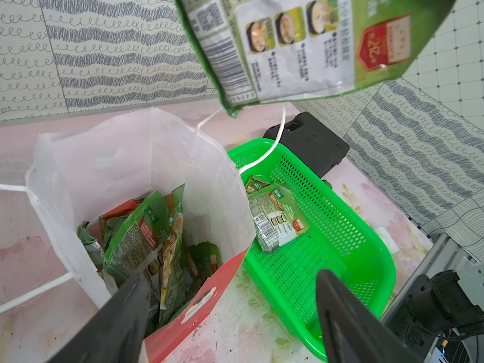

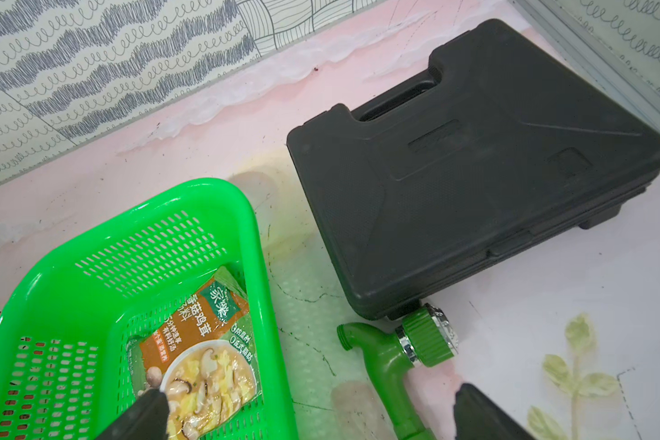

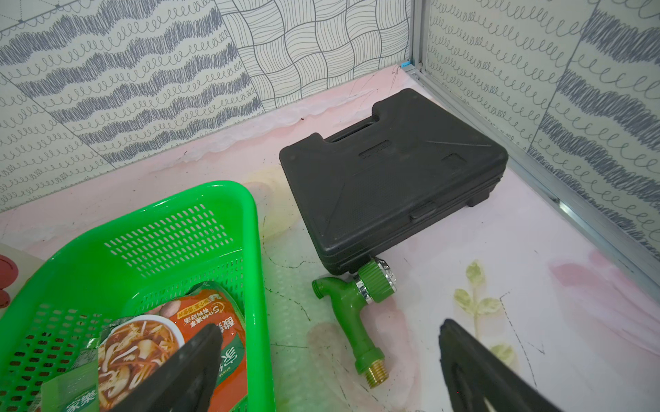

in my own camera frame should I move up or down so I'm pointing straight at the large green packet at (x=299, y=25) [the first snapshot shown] up
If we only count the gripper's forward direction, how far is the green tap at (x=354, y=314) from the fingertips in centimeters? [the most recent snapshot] 9.5
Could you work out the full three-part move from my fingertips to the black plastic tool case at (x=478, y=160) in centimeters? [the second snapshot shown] 12.8 right; 2.8 up; 16.4 forward
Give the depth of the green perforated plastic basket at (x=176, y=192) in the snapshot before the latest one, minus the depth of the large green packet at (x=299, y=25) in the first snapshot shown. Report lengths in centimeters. 14.5
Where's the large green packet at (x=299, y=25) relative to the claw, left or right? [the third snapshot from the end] right
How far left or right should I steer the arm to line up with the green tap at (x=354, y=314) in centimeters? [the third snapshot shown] 2.6 right
